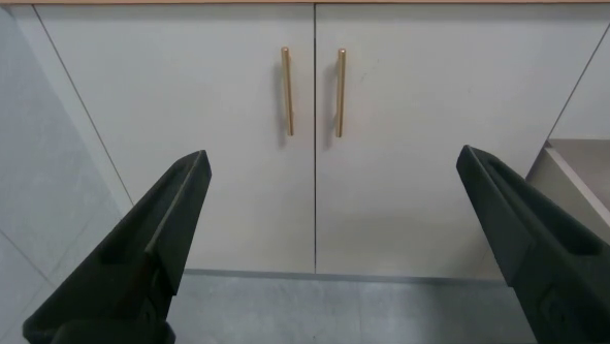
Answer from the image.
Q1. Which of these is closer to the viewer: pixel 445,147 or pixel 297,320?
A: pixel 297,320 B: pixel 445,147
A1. B

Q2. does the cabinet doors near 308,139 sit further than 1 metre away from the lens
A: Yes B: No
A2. B

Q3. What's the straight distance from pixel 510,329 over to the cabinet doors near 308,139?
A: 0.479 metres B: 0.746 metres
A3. B

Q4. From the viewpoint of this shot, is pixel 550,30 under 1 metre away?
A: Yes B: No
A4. A

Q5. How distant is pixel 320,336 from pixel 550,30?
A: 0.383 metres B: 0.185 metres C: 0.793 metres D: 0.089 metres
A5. C

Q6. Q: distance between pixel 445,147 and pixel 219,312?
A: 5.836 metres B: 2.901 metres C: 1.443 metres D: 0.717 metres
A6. D

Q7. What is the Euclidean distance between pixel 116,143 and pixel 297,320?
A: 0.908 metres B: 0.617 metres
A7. B

